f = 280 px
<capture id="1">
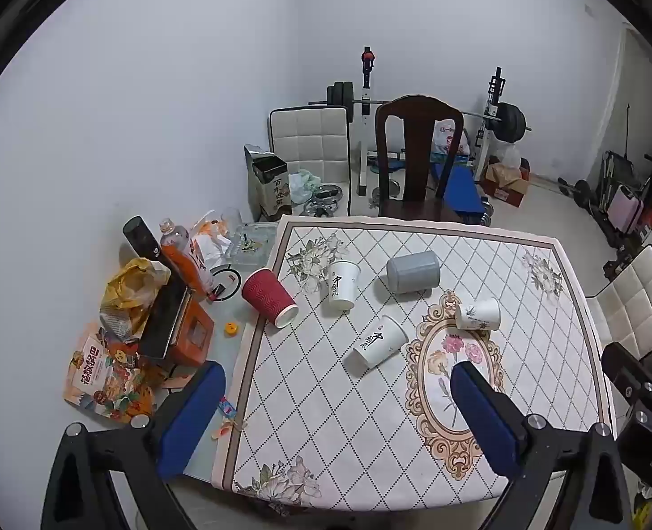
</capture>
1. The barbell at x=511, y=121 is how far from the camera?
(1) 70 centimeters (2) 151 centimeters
(2) 151 centimeters
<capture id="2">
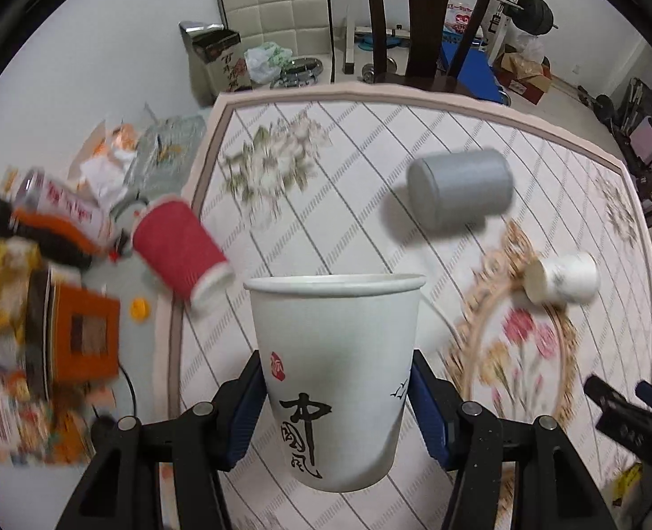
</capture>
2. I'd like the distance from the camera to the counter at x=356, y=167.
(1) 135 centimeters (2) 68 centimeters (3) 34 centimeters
(3) 34 centimeters
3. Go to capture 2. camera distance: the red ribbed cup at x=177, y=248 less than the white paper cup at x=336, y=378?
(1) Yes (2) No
(2) No
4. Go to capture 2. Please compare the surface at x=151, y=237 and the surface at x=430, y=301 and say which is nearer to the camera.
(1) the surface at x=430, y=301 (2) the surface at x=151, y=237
(2) the surface at x=151, y=237
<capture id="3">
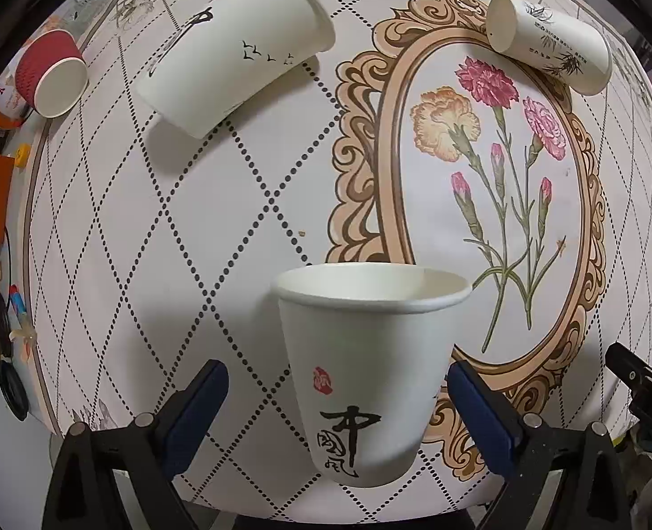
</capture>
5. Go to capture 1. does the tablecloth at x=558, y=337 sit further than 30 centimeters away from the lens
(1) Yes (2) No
(1) Yes
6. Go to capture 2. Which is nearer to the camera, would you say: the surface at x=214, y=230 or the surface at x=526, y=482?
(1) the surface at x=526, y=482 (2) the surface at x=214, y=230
(1) the surface at x=526, y=482
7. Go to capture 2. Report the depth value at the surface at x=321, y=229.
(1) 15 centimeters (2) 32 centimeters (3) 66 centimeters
(2) 32 centimeters
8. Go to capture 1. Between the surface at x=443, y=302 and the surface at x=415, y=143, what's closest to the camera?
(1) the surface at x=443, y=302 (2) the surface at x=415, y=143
(1) the surface at x=443, y=302
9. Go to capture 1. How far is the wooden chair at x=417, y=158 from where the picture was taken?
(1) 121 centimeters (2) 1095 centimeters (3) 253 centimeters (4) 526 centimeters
(1) 121 centimeters
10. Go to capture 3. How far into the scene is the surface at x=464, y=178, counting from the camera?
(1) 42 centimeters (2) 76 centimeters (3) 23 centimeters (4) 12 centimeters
(4) 12 centimeters
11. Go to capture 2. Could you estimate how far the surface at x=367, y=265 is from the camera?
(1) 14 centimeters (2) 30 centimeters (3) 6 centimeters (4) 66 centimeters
(2) 30 centimeters
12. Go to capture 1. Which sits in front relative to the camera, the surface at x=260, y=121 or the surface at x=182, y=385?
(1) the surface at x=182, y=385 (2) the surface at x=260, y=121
(1) the surface at x=182, y=385
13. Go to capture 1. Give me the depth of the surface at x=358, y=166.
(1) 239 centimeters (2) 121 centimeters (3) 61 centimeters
(1) 239 centimeters
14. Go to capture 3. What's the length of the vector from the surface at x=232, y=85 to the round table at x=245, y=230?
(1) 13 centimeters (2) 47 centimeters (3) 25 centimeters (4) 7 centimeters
(4) 7 centimeters
